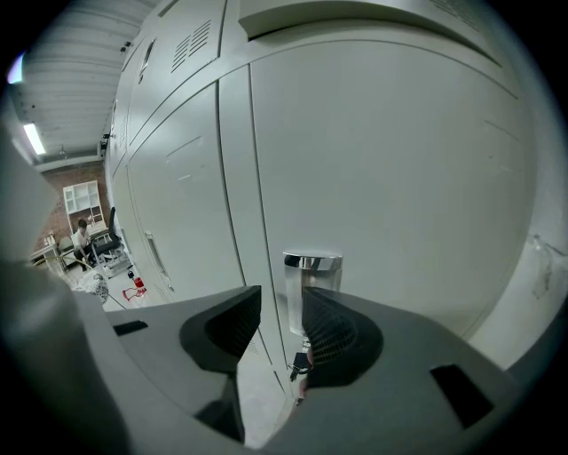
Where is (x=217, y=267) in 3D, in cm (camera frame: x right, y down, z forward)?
(-7.2, 4.8, 13.6)

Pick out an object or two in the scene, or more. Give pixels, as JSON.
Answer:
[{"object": "small key", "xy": [299, 363]}]

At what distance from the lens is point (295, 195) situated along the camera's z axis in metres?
0.085

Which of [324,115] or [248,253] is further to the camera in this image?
[248,253]

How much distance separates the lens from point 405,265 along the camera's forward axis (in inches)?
2.90

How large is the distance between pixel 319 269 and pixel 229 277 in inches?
3.82

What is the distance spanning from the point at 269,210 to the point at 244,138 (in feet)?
0.181

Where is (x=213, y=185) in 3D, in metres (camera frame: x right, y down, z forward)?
(-0.059, -0.033, 0.104)

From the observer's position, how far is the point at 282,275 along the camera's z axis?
0.362ft

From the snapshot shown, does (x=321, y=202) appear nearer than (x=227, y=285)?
Yes

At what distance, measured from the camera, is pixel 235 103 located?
0.076 meters

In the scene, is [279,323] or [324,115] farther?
[279,323]

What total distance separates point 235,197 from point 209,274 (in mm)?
108

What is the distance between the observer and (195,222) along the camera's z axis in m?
0.126

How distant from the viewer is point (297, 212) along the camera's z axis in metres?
0.089

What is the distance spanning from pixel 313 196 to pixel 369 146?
45 millimetres

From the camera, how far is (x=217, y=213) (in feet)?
0.368

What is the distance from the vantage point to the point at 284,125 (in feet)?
0.240
